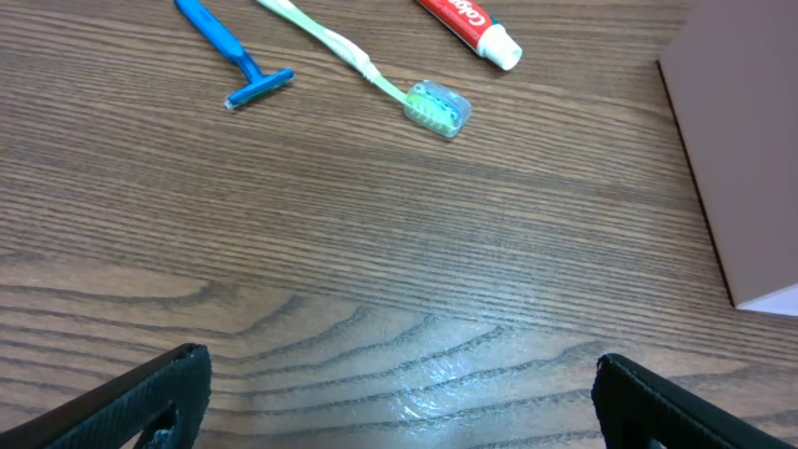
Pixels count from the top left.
Am I, at my fingertips, closer than 13 cm to the toothpaste tube?
(A) Yes (B) No
B
Homework: in the wrist camera image, how far above or below the gripper axis is the blue razor?
(A) 4 cm down (B) 4 cm up
B
In this image, how far are the gripper's fingertips from the toothbrush at column 437, row 106?
(A) 8 cm (B) 4 cm (C) 17 cm
C
8.5 cm forward along the gripper axis — would that still leave it short of the blue razor?
(A) No (B) Yes
B
